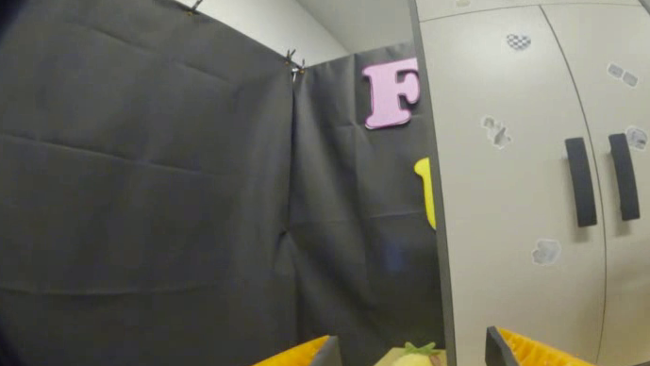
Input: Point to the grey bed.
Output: No grey bed visible.
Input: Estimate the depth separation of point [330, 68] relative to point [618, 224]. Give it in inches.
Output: Around 41.6 inches.
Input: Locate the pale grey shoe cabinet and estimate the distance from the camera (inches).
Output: [561, 220], 14.2 inches
